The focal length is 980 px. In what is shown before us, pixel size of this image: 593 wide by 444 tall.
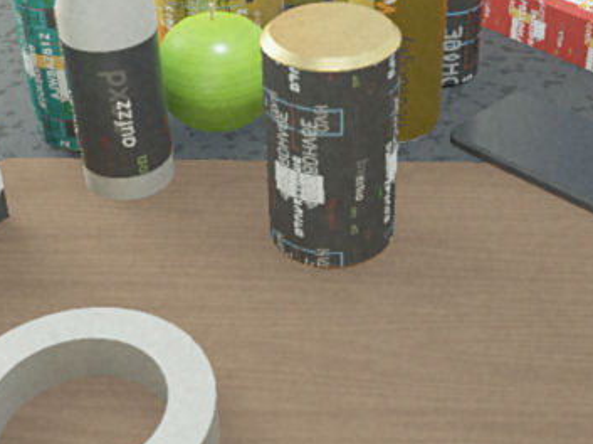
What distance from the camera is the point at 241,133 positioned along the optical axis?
61.3 cm

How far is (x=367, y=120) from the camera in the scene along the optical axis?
0.45 m

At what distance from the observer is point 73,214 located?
0.55 meters

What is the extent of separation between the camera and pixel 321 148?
458 millimetres

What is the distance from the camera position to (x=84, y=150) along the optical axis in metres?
0.55

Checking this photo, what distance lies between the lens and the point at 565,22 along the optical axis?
66.1 cm
